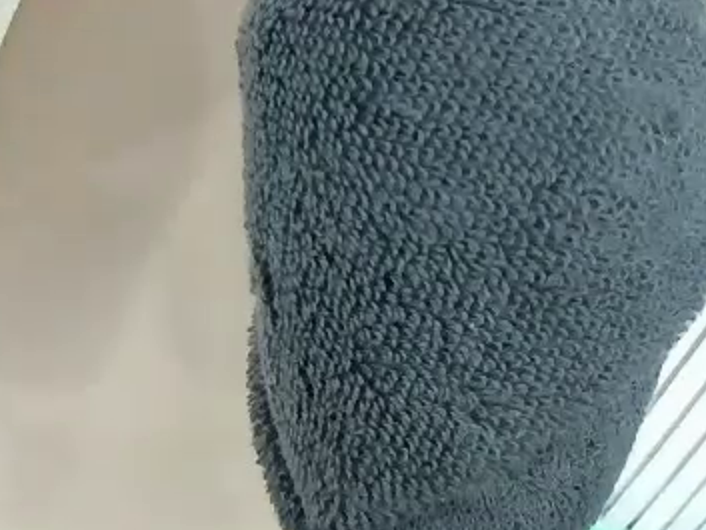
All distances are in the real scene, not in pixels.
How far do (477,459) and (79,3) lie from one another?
0.250 m

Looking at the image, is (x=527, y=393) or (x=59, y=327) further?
(x=59, y=327)

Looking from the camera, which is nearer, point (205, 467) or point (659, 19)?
point (659, 19)

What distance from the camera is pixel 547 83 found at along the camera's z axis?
0.244ft

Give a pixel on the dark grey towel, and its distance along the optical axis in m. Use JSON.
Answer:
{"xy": [477, 253], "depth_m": 0.079}

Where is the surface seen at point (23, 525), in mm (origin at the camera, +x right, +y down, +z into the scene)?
(-171, 126, 326)

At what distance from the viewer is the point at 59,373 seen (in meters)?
0.304

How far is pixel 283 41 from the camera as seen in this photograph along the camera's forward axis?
7.9cm

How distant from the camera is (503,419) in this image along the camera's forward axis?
85 mm

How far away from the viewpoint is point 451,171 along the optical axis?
77 mm

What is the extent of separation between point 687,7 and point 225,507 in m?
0.305

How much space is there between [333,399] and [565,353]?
0.029m

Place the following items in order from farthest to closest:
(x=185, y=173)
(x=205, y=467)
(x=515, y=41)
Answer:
(x=205, y=467), (x=185, y=173), (x=515, y=41)

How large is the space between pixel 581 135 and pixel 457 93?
1.4cm

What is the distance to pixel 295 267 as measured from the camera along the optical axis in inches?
3.39

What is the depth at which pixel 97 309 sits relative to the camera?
29.6 cm

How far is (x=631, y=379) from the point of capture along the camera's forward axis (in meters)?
0.086

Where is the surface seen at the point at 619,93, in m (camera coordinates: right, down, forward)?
(0.029, -0.020, 0.076)
